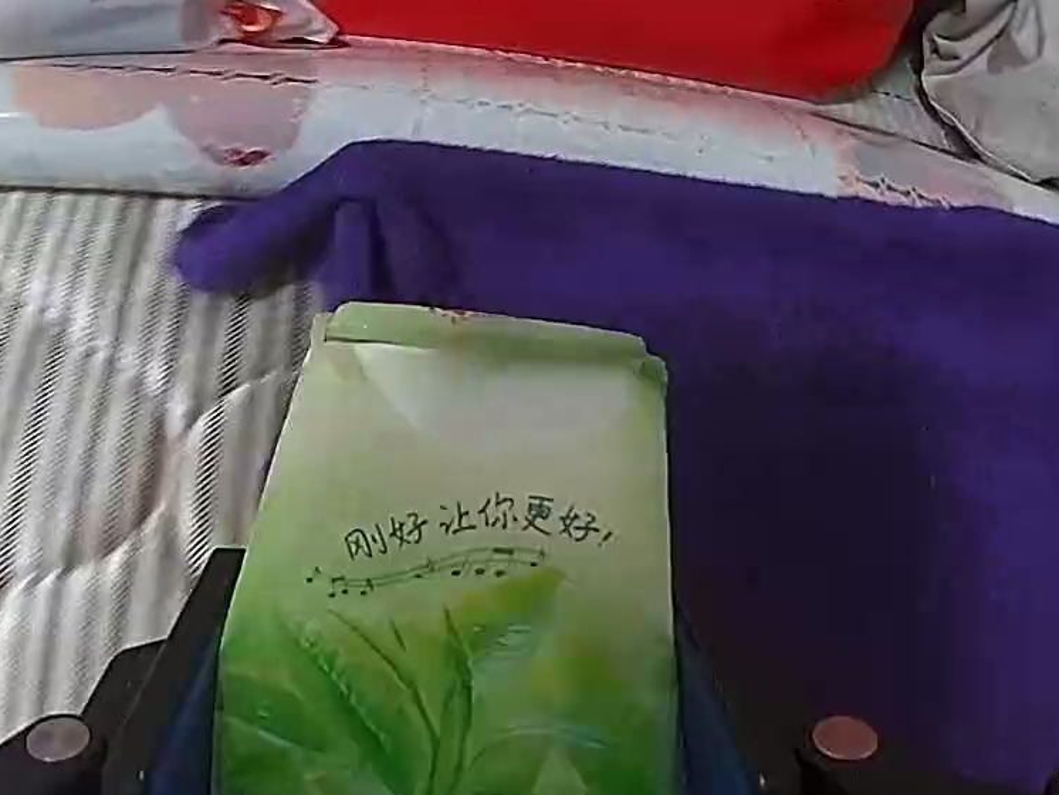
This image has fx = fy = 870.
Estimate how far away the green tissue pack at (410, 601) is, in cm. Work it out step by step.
True size ~ 5.2 cm
Endpoints: (233, 601), (670, 601)
Apparent size = 670 - 233 = 437 px
Depth = focal length * true size / apparent size = 870 * 5.2 / 437 = 10.4 cm
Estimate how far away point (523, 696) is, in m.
0.092
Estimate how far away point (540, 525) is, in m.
0.105
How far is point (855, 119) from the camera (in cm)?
33.5
